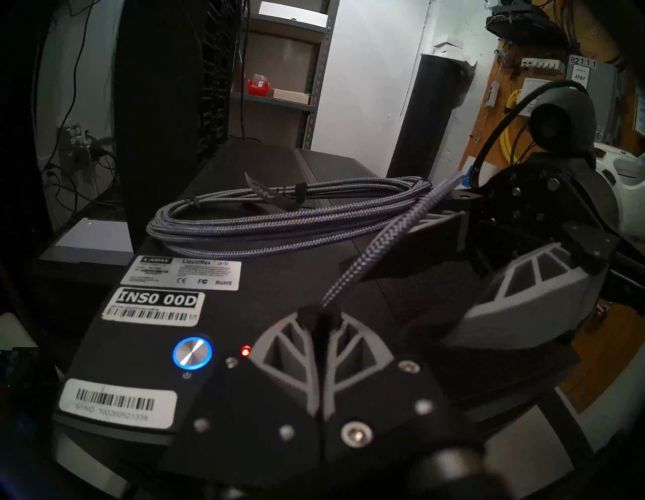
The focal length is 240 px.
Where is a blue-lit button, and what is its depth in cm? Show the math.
Position in the image: (193, 351)
Edges: (172, 353), (212, 353)
Span in pixels = 212 - 172 = 40 px
True span ≈ 1.8 cm
Distance = focal length * true span / span in pixels = 240 * 1.8 / 40 = 10.8 cm
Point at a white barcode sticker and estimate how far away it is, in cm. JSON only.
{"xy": [135, 407], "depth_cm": 7.9}
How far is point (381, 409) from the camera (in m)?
0.060
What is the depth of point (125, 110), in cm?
31.3
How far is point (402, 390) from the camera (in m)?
0.065
